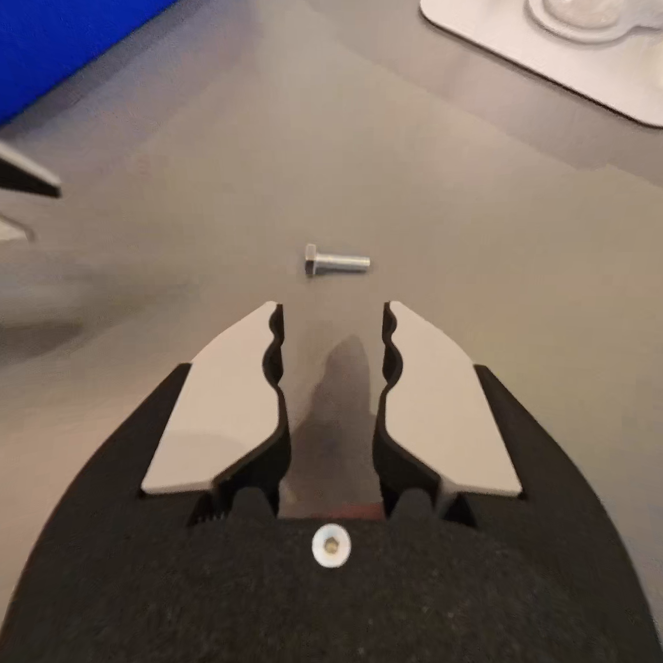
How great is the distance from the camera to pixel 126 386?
16.5 cm

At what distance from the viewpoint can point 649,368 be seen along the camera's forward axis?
6.63 inches

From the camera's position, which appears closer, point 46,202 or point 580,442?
point 580,442

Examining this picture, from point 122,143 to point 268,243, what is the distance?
0.130 meters

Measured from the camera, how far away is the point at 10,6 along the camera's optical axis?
0.612 ft

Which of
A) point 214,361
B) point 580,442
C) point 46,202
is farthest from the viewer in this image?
point 46,202

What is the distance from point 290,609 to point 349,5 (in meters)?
0.383

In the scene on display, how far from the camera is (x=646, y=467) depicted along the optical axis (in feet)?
0.503

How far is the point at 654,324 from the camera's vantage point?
0.578ft

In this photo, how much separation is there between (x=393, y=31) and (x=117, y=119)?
22.4 cm

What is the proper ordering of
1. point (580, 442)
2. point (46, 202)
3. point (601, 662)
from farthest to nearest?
point (46, 202) > point (580, 442) > point (601, 662)

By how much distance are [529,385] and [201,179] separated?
23.4cm

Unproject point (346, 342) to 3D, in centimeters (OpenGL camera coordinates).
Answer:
(0.9, -0.6, -17.3)

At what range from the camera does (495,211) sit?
20.0cm

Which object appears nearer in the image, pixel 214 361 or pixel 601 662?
pixel 601 662

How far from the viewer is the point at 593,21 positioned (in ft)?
0.784

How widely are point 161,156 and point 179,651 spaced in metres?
0.253

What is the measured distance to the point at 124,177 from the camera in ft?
0.676

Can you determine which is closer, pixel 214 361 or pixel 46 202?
pixel 214 361

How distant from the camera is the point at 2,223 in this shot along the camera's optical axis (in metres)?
0.104

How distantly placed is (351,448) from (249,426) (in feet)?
0.311

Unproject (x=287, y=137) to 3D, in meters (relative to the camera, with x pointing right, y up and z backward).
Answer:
(-0.031, 0.135, -0.218)

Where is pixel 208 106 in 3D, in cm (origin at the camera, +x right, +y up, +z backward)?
(-8.8, 16.3, -22.6)
